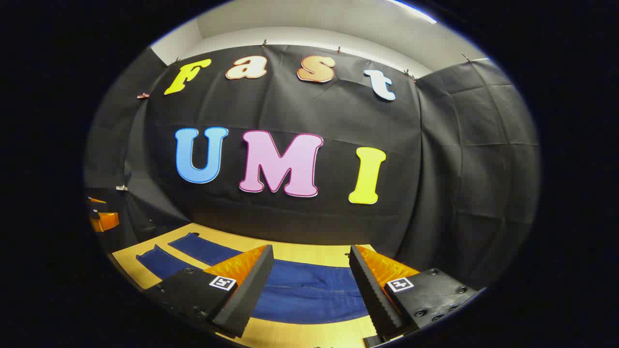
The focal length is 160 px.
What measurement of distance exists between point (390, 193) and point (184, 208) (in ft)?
3.941

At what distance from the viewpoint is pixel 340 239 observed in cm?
74.8

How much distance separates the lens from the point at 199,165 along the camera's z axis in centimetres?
64.5

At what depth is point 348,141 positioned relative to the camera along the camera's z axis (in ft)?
2.317

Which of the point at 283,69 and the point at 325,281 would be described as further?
the point at 283,69

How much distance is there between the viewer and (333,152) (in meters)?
0.702

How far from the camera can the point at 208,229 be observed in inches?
28.63

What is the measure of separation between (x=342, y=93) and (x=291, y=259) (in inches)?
37.54

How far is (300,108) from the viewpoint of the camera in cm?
67.8

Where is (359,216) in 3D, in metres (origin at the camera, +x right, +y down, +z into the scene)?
(0.248, 0.222, 0.738)

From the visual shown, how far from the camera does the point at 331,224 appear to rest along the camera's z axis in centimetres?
73.4

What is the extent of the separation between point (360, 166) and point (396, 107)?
0.496 meters

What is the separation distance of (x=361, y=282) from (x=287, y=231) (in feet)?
2.293

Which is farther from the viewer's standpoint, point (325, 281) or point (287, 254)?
point (287, 254)

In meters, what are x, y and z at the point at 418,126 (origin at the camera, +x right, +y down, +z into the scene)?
(0.688, -0.371, 0.760)

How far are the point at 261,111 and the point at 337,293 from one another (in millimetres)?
903

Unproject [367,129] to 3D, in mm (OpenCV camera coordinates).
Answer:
(289, -280, 716)

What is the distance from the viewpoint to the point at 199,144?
0.632 m

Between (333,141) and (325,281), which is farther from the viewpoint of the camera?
(333,141)

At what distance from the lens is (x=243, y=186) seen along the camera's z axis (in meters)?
0.684

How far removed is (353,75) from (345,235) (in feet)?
3.375
